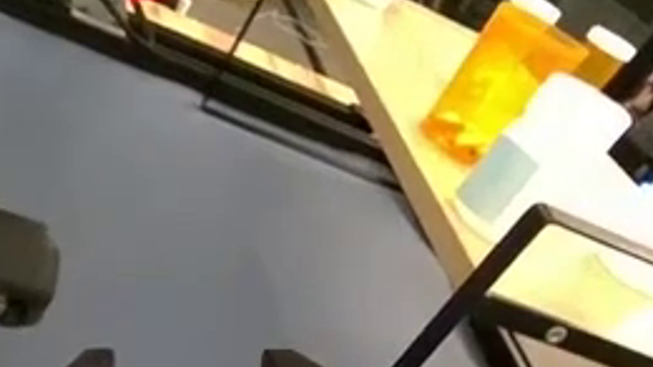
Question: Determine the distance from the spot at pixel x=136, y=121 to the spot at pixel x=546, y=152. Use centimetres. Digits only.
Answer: 36.1

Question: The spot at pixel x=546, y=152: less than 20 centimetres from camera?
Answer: no

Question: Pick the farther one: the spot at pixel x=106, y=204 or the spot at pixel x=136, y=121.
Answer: spot at pixel x=136, y=121

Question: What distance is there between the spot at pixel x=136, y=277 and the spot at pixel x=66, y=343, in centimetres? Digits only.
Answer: 8.1

